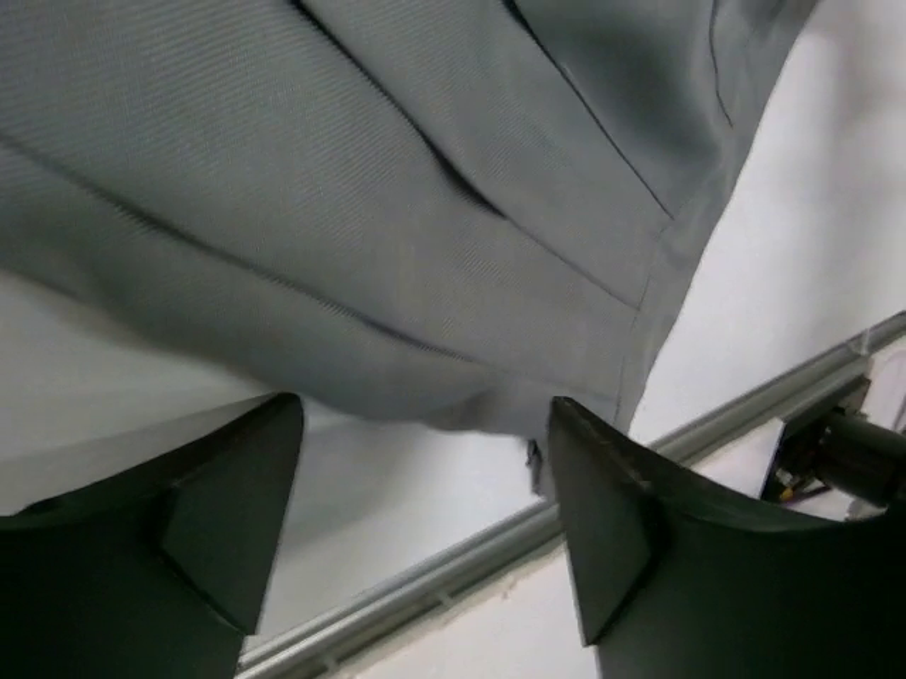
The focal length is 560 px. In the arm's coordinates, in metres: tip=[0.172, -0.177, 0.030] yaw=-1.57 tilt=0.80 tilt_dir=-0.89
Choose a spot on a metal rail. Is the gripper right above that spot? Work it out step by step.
Metal rail: at (319, 644)
Where the gripper would land: (386, 381)
Offset right in the picture ≈ -0.028 m
Offset up in the picture ≈ -0.098 m
Picture right, in the arm's axes = (cos(yaw), sin(yaw)) = (cos(-1.57), sin(-1.57)) = (0.001, -1.000)
Picture up, in the arm's axes = (-sin(yaw), cos(yaw)) = (1.000, 0.001)
Move = offset right * picture right + offset up * picture up = -0.028 * (0.001, -1.000) + (-0.098) * (1.000, 0.001) = (-0.098, 0.028) m
Target = tip + move = (0.172, -0.177) + (-0.098, 0.028) = (0.074, -0.149) m
Length of the move = sqrt((-0.098)^2 + 0.028^2) = 0.102 m
Lined up (within 0.02 m)? 0.102 >= 0.02, so no
